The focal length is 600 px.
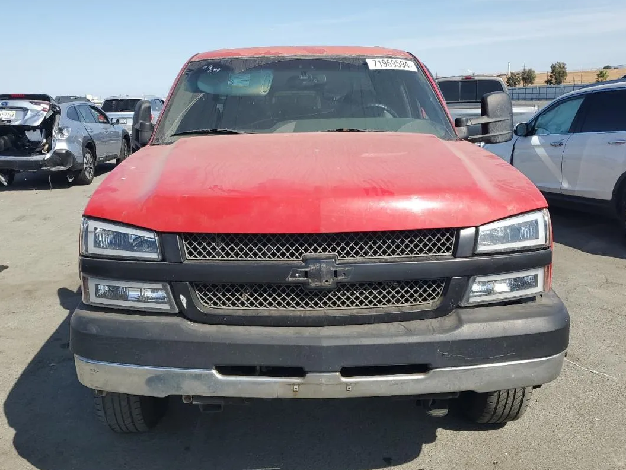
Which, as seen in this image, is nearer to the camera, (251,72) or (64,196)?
(251,72)

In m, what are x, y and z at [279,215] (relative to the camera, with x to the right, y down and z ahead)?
(-0.13, -0.08, 2.40)

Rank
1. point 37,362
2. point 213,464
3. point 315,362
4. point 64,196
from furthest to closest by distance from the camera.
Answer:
1. point 64,196
2. point 37,362
3. point 213,464
4. point 315,362

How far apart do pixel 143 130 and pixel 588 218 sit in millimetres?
6926

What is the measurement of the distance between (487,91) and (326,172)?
11.6 metres

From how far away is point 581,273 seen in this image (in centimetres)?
601

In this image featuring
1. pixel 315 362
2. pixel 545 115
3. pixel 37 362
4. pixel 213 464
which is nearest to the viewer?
pixel 315 362

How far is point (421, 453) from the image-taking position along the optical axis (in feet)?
9.77

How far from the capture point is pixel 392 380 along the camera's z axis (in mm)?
2407

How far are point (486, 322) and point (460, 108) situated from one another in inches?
427

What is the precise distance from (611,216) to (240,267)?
19.9ft

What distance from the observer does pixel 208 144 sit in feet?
11.0

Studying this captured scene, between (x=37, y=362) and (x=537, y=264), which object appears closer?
(x=537, y=264)

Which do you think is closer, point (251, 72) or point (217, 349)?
point (217, 349)

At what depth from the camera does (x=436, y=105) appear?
13.1 feet

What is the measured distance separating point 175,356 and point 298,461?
93cm

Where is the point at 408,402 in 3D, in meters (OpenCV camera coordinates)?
(0.56, 0.98, 3.47)

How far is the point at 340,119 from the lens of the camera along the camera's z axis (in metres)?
3.81

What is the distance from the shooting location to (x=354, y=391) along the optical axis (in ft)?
7.87

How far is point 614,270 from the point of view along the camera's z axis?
6127 millimetres

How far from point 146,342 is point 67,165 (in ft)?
35.5

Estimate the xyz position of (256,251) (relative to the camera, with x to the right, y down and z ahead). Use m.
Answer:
(-0.23, 0.07, 2.44)

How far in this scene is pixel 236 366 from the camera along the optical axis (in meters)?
2.42
